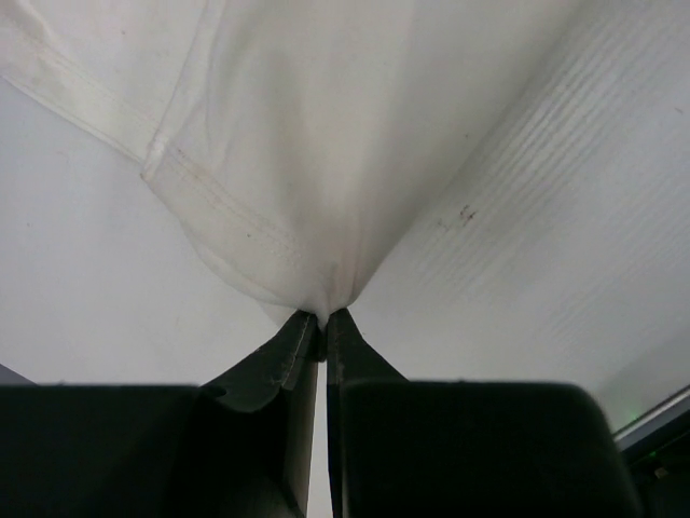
estimated 3D distance, the cloth at x=302, y=140 to the spot at x=557, y=127 (metres): 0.100
estimated 3D distance, the spot at x=23, y=179 to the spot at x=22, y=284 (metres): 0.078
estimated 3D distance, the spot at x=471, y=121 to the spot at x=653, y=253 (metres): 0.095
estimated 3D distance, the spot at x=564, y=309 to the spot at x=313, y=85 (metres): 0.149
nearest to cam (the spot at x=653, y=253|the spot at x=23, y=179): spot at x=653, y=253
